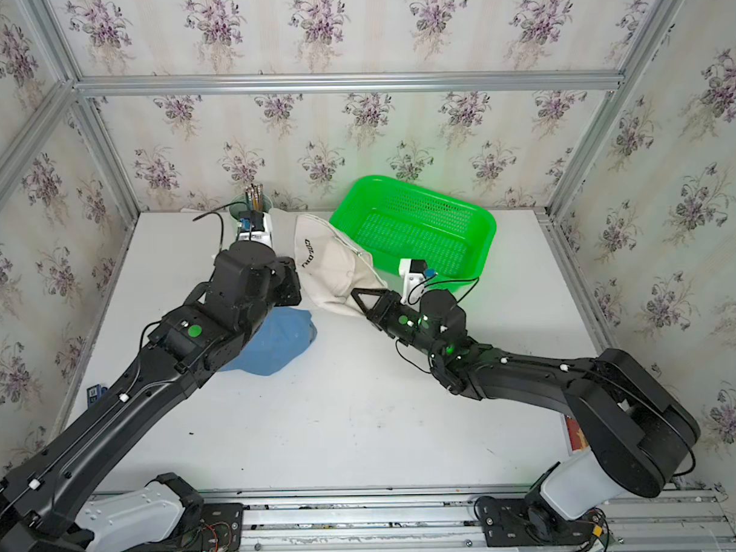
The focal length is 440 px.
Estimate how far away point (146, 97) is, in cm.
101.6
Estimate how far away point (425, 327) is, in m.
0.68
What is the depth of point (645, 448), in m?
0.45
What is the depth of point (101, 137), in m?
1.04
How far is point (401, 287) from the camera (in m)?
0.78
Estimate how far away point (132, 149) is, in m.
1.11
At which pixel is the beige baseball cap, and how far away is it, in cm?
(330, 267), 86.0 cm
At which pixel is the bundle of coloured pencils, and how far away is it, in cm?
(254, 193), 102.2 cm
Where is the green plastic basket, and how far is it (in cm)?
(453, 241), 115.9 cm
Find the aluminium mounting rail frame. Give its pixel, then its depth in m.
(436, 538), 0.737 m
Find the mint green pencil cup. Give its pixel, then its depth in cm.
(246, 218), 60.4 cm
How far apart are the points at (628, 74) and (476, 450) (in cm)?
84.5
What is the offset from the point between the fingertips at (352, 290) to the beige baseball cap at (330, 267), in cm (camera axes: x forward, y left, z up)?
2.2, 4.1, 4.4
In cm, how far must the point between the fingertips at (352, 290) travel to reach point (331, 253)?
8.6
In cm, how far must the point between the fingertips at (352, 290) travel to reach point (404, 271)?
10.6
